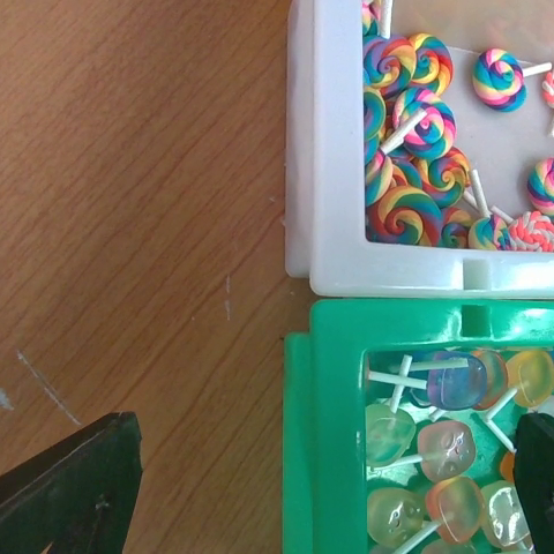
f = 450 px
Q1. how to center the jaws on the green bin at x=330, y=392? left or right, up or down, how much
Use meters. Number only. Use signs: + is right and down.
A1. (+0.000, -0.016)

